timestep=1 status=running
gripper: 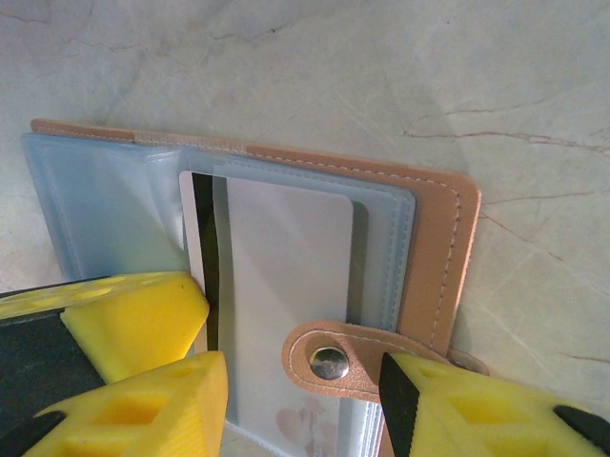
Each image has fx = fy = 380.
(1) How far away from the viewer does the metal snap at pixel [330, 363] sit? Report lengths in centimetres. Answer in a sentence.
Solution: The metal snap at pixel [330, 363] lies at roughly 9.6 centimetres from the camera.
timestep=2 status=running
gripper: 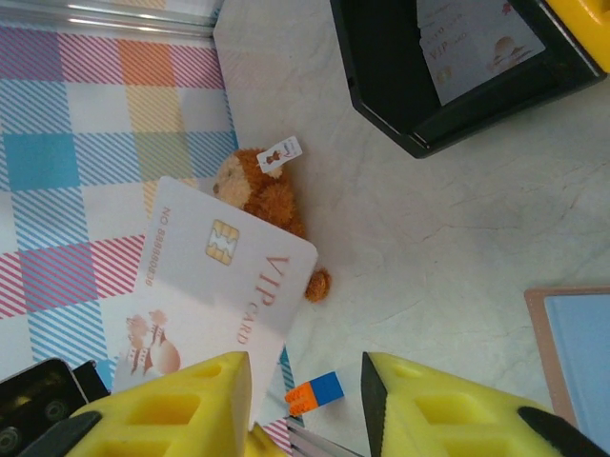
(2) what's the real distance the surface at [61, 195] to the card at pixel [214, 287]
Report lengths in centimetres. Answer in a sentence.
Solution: The distance separating the surface at [61, 195] and the card at pixel [214, 287] is roughly 56.0 centimetres.
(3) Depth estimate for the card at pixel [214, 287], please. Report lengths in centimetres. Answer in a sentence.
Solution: The z-distance from the camera to the card at pixel [214, 287] is 10.7 centimetres.
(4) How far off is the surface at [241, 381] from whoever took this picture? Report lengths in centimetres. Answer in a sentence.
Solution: The camera sees the surface at [241, 381] at a depth of 8.1 centimetres.
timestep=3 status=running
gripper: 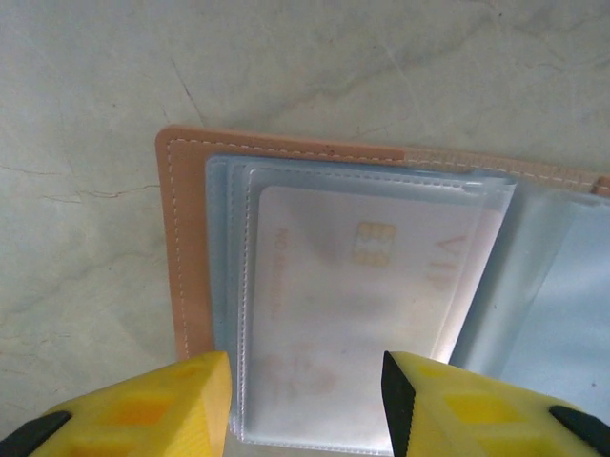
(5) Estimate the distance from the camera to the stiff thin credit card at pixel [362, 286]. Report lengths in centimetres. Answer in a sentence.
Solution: The stiff thin credit card at pixel [362, 286] sits 9.3 centimetres from the camera.
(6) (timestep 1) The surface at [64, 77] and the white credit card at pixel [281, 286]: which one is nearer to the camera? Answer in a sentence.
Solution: The surface at [64, 77] and the white credit card at pixel [281, 286] differ in depth, and the closer of them is the white credit card at pixel [281, 286].
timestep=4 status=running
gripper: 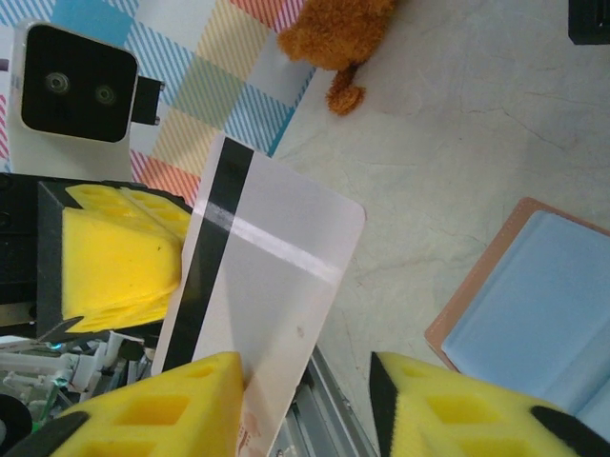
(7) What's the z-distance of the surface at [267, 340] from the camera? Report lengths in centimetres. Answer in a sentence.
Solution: The surface at [267, 340] is at a depth of 8.8 centimetres.
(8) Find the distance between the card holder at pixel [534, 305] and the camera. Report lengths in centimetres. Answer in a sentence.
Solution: The card holder at pixel [534, 305] appears at a camera distance of 18.1 centimetres.
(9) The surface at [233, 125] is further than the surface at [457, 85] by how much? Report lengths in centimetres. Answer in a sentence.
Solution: The camera's distance to the surface at [233, 125] is greater than its distance to the surface at [457, 85] by 32.3 centimetres.
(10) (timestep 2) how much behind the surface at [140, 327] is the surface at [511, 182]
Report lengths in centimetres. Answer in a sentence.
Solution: The surface at [511, 182] is more remote from the camera than the surface at [140, 327] by 12.7 centimetres.
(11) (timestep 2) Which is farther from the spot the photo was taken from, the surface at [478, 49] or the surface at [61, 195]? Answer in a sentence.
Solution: Of the pair the surface at [478, 49] and the surface at [61, 195], the one farther out is the surface at [61, 195].
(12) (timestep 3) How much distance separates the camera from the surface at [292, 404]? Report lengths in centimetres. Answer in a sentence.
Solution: The surface at [292, 404] appears at a camera distance of 11.4 centimetres.
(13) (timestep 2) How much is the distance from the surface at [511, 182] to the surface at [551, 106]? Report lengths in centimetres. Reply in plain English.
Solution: Straight-line distance, the surface at [511, 182] to the surface at [551, 106]: 5.1 centimetres.
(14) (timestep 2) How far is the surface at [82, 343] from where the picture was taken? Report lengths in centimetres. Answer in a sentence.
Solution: From where the picture was taken, the surface at [82, 343] is about 52.5 centimetres away.
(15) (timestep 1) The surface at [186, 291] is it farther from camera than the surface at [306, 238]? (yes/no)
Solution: yes
